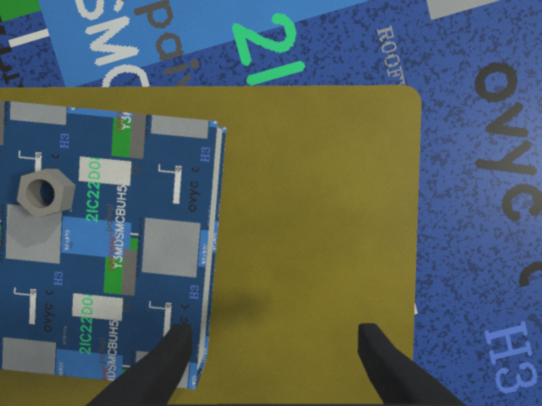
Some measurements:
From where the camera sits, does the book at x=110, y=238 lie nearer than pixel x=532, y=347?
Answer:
Yes
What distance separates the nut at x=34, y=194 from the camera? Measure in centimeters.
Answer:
Approximately 17.9 centimeters
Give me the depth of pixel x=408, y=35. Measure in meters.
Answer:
Approximately 0.206 meters
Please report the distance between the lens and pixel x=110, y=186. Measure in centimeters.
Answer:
Approximately 18.3 centimeters
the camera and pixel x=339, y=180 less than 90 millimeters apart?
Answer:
No
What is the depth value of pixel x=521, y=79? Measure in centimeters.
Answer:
Approximately 20.7 centimeters
